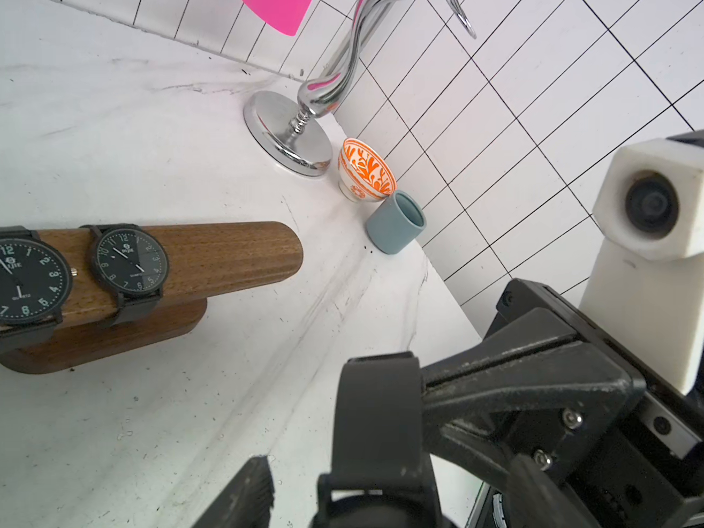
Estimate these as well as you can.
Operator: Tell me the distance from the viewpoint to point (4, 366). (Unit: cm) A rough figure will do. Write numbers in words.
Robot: twenty-three centimetres
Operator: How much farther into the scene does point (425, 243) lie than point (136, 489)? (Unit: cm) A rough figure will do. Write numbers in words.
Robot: fifty-three centimetres
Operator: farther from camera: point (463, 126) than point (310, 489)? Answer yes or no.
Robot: yes
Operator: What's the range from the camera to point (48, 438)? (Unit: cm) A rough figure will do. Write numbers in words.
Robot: twenty-three centimetres
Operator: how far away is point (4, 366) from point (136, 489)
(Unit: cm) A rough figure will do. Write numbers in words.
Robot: ten centimetres
